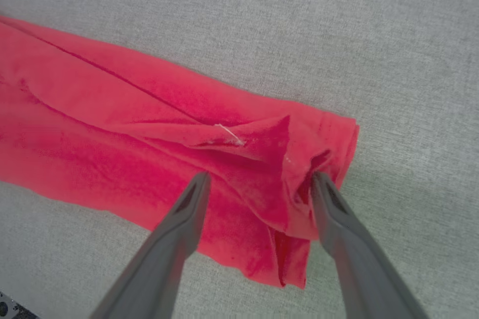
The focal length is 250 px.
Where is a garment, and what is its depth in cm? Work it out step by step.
Pixel: (89, 123)
Edge pixels: (91, 207), (145, 55)
Size in the image = √((145 - 91)² + (207 - 55)²) = 161 px
Physical size ≈ 11.1 cm
Depth = focal length · physical size / size in the image = 250 · 11.1 / 161 = 17.2 cm
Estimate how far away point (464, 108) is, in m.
0.14
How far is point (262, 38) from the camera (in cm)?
17.0
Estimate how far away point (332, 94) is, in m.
0.16
